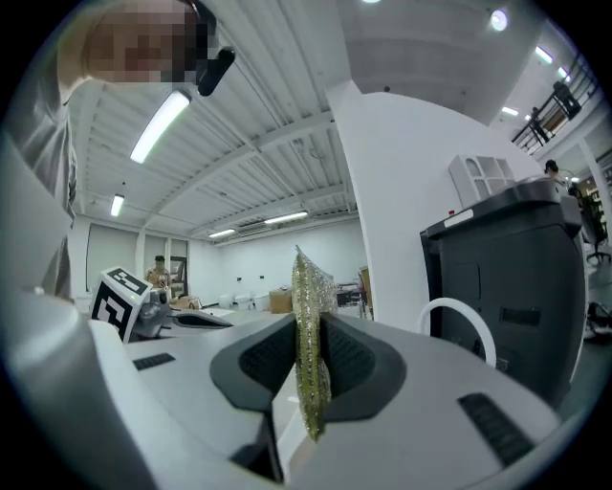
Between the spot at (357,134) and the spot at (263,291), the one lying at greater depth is the spot at (263,291).
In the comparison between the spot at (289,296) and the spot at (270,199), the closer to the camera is the spot at (270,199).
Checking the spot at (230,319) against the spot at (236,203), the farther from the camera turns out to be the spot at (236,203).
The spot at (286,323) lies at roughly 0.09 m from the camera.
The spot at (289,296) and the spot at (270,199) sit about 2.66 m from each other.
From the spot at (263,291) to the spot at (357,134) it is 4.78 m.
